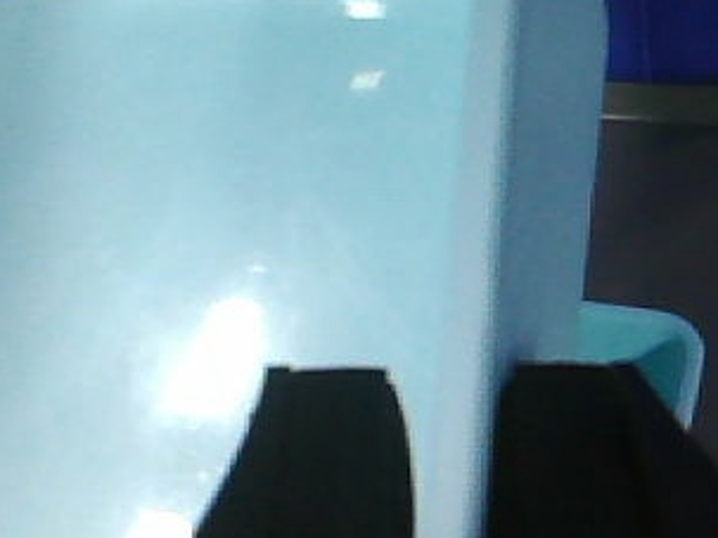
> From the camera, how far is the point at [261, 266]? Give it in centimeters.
23.8 cm
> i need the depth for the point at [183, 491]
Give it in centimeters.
23.1 cm
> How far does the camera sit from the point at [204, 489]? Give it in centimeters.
23.0 cm
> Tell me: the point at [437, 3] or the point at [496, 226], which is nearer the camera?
the point at [496, 226]
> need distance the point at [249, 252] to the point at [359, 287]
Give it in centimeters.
2.3 cm
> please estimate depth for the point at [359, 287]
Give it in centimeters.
23.5 cm
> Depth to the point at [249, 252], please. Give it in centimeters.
23.9 cm
